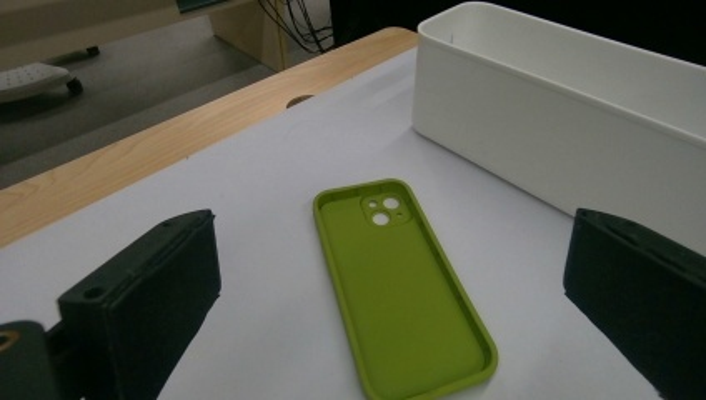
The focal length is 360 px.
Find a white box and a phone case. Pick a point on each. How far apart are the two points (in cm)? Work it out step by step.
White box: pixel (566, 109), depth ≈ 22.8 cm
Phone case: pixel (422, 345), depth ≈ 20.5 cm
Difference across the image ≈ 17.1 cm
Depth difference = 22.8 − 20.5 = 2.3 cm
Total distance = √(difference across the image² + depth difference²) = √(17.1² + 2.3²) = 17.3 cm
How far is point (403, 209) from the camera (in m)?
0.274
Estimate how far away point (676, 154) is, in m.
0.200
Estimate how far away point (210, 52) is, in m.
1.793
